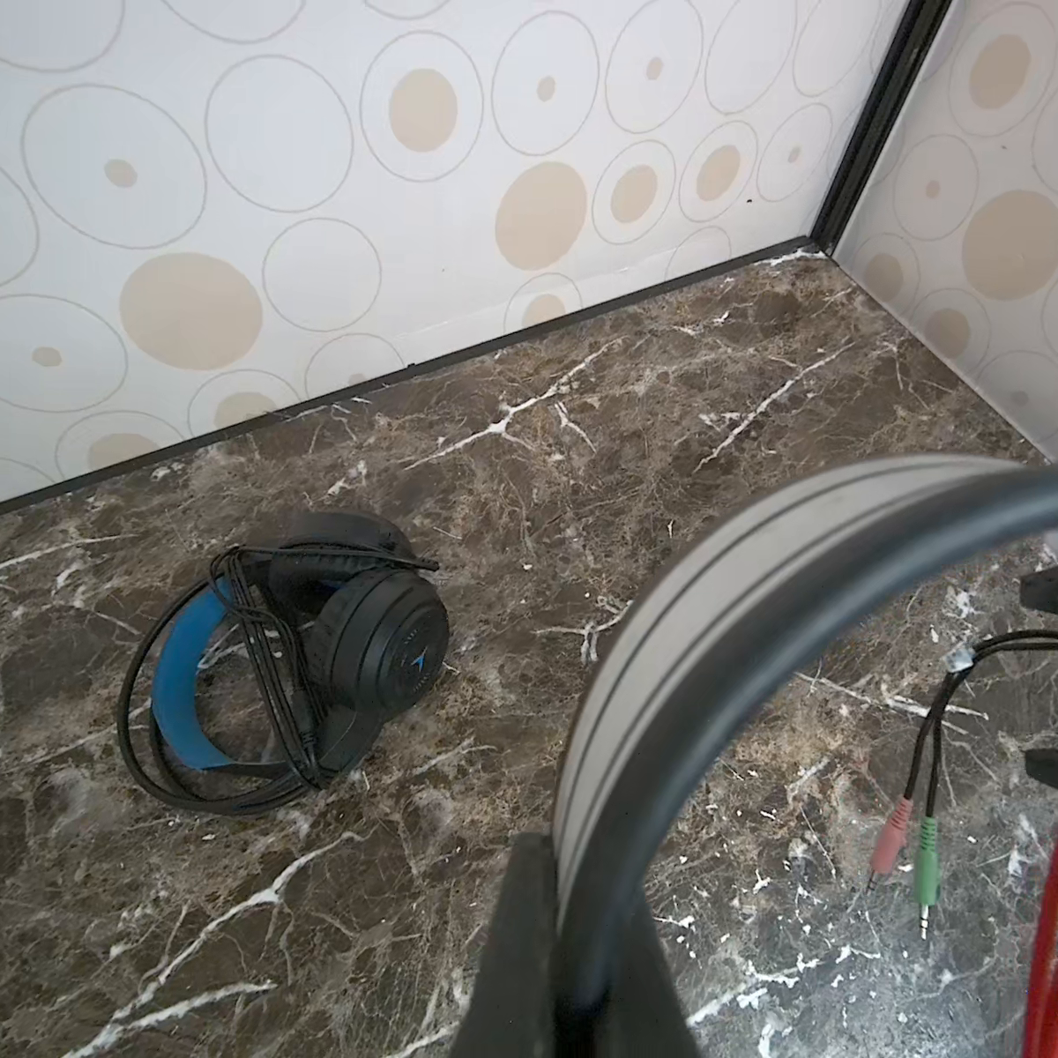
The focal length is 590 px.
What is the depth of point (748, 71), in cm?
59.4
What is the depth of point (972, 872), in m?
0.417
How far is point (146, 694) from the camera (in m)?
0.440
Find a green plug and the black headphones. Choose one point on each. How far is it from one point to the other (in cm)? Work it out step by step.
Green plug: pixel (930, 824), depth ≈ 41.9 cm
Black headphones: pixel (331, 600), depth ≈ 38.4 cm
Gap in the image plane ≈ 43.7 cm
Depth gap = 41.9 − 38.4 = 3.5 cm
Total distance = √(gap in the image plane² + depth gap²) = √(43.7² + 3.5²) = 43.8 cm
